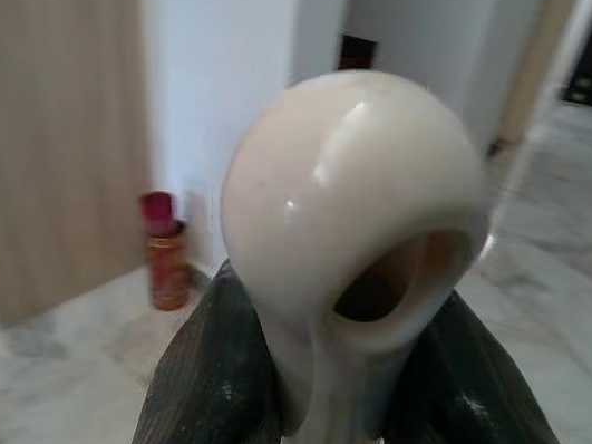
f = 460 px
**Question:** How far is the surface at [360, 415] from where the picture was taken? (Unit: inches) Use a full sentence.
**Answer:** From where the picture was taken, the surface at [360, 415] is about 2.7 inches away.

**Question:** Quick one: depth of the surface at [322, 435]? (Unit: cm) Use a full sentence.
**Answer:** Relative to the camera, the surface at [322, 435] sits at a depth of 7.1 centimeters.

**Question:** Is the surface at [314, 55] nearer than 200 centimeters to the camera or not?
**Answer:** Yes

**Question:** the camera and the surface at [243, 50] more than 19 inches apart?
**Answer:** Yes

